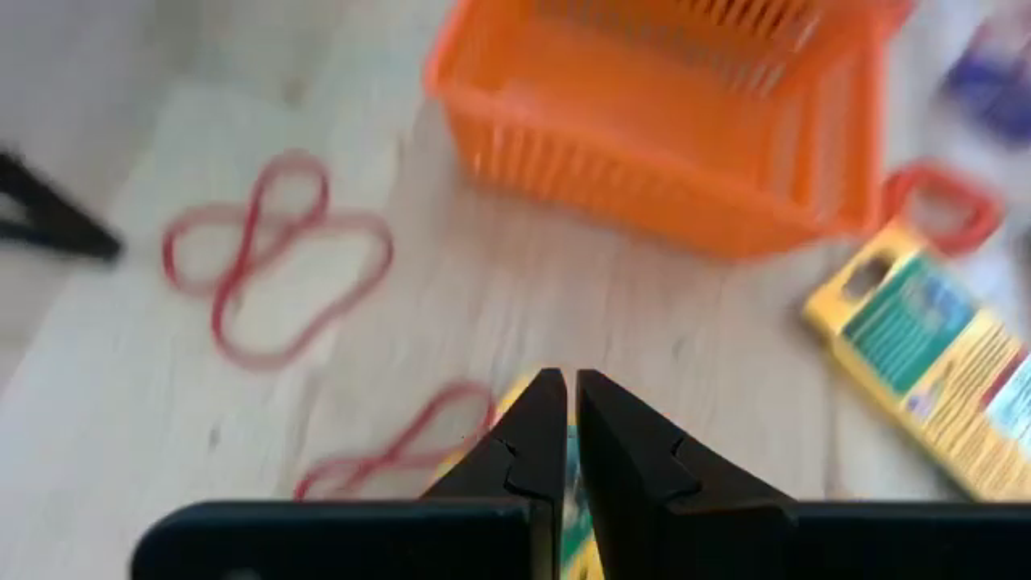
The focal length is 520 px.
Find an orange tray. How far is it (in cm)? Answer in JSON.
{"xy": [674, 115], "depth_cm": 23.5}
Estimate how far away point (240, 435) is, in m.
0.17
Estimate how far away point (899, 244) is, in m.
0.22
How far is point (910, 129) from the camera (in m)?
0.26
